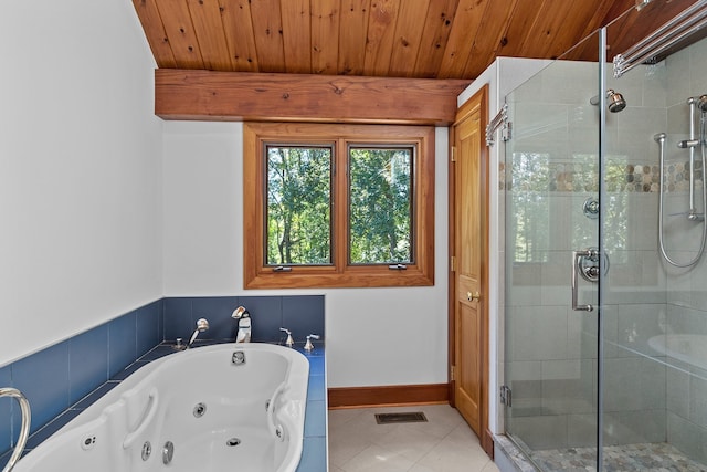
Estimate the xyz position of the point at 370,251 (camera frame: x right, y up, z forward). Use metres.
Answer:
(0.12, -0.11, 2.89)

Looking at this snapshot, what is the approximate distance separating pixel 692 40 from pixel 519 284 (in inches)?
47.4

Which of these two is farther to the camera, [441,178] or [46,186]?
[441,178]

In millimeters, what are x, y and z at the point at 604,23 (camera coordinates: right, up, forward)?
(1505, 1270, 2430)

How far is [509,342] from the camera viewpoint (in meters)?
2.11

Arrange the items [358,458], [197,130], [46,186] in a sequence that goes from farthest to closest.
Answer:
[197,130] > [358,458] > [46,186]

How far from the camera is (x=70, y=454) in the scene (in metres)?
1.36

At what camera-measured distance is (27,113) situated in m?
1.43

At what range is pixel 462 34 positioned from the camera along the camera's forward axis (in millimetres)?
2457

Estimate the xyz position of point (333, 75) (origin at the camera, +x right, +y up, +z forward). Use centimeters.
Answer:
(-13, 104, 265)

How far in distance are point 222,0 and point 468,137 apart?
161 cm

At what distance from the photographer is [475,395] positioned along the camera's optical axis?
7.84ft

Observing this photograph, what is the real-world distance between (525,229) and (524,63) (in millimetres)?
884

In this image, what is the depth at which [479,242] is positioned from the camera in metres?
2.31

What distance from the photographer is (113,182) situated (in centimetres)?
201

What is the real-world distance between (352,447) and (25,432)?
1675 mm

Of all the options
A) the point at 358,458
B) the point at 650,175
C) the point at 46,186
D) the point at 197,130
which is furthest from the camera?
the point at 197,130

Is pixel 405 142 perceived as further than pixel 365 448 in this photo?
Yes

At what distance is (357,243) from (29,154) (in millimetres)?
1890

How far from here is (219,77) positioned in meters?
2.57

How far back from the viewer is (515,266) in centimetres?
208

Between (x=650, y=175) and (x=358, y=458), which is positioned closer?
(x=650, y=175)

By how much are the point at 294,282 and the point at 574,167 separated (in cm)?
180
